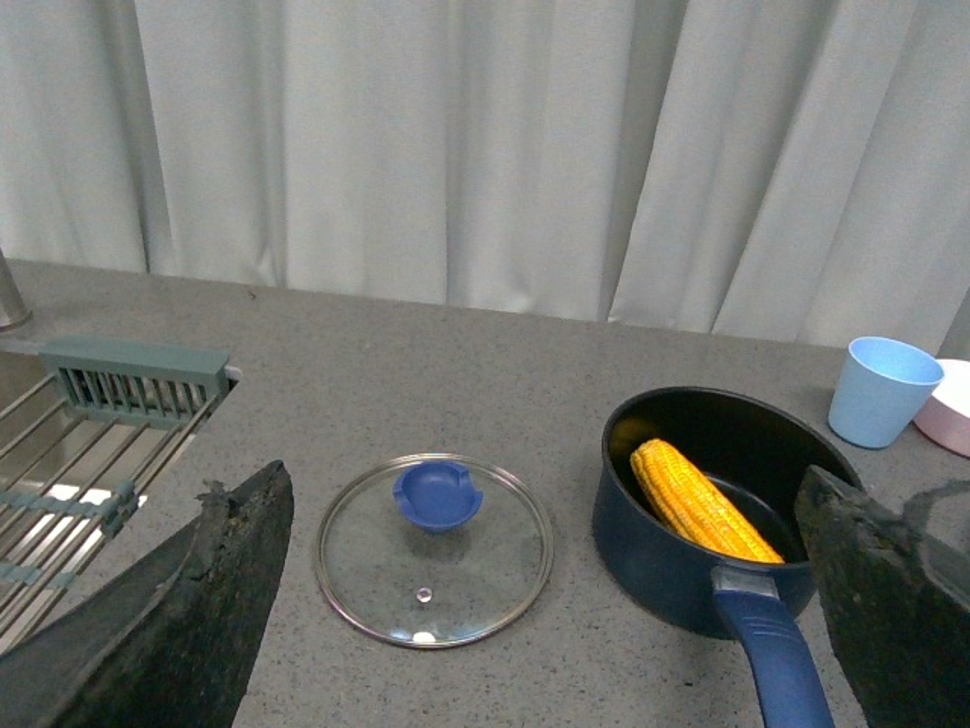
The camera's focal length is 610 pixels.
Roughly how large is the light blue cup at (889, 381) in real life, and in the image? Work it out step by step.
Actual span ~ 10.2 cm
Edges: (867, 447), (902, 343)
Span in pixels = sqrt((902 - 867)**2 + (447 - 343)**2) = 110 px
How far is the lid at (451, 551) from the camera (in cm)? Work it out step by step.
Actual span ~ 16.8 cm
Edges: (314, 551), (552, 551)
Span in pixels = 552 - 314 = 238 px
Depth = focal length * actual span / span in pixels = 610 * 16.8 / 238 = 43.1 cm
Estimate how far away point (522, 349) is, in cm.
66.8
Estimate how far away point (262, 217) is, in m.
0.732
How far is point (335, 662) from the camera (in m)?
0.358
